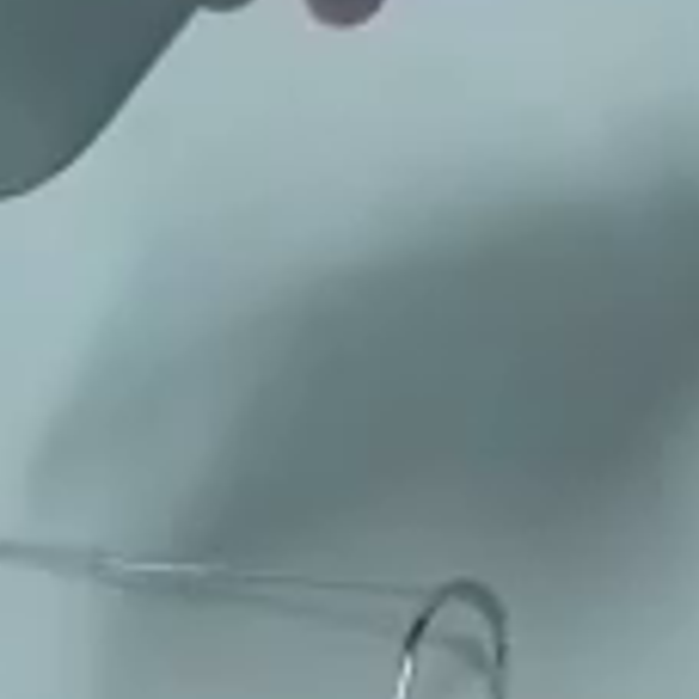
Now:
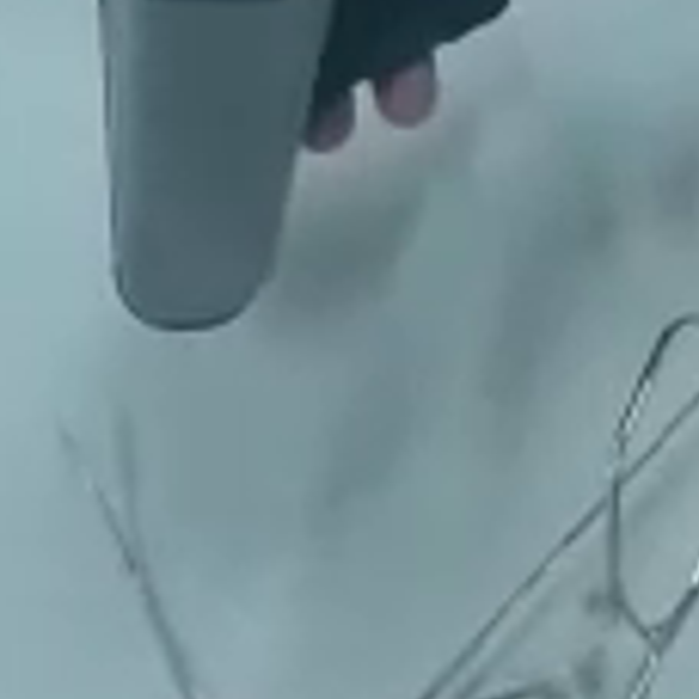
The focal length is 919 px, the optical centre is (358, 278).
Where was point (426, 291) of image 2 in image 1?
[181, 571]
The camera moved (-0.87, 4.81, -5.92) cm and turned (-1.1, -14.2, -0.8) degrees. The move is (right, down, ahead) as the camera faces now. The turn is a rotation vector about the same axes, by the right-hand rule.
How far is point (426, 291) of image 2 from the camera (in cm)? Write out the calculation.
Match in image 1: (181, 571)
Lens distortion: too large to triangulate
Depth by eye ≈ 22.9 cm
